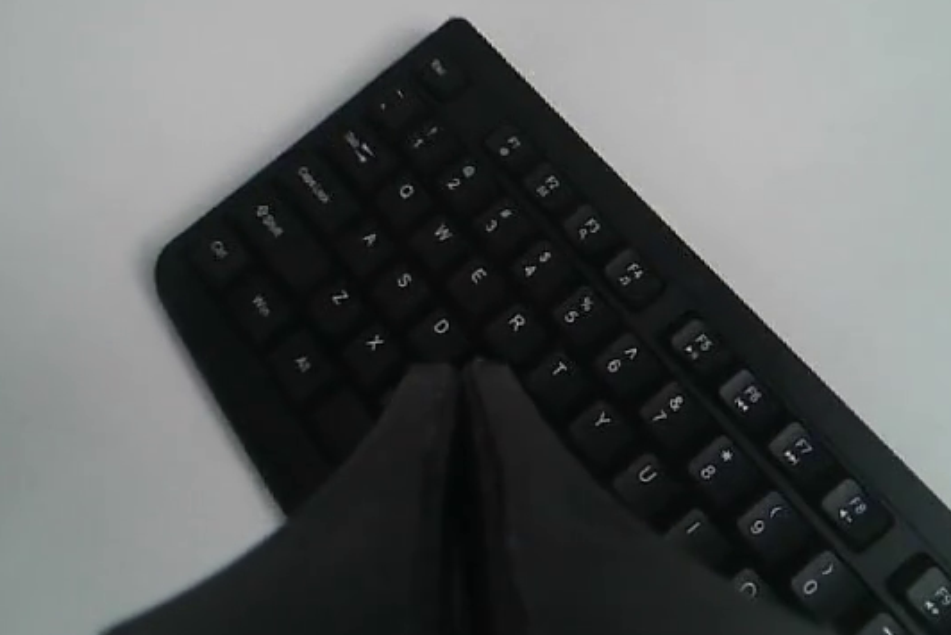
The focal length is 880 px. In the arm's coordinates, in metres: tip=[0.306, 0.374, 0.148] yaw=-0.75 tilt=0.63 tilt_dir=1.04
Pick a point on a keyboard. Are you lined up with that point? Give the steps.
Keyboard: at (442, 224)
Spot straight below the gripper: (522, 466)
Offset right in the picture ≈ -0.024 m
Offset up in the picture ≈ 0.074 m
Picture right, in the arm's axes = (cos(yaw), sin(yaw)) = (cos(-0.75), sin(-0.75)) = (0.732, -0.682)
Picture up, in the arm's axes = (-sin(yaw), cos(yaw)) = (0.682, 0.732)
Move = offset right * picture right + offset up * picture up = -0.024 * (0.732, -0.682) + 0.074 * (0.682, 0.732) = (0.033, 0.071) m
Target = tip + move = (0.306, 0.374) + (0.033, 0.071) = (0.339, 0.445) m
Length of the move = sqrt(0.033^2 + 0.071^2) = 0.078 m
Lined up (within 0.02 m)? 0.078 >= 0.02, so no
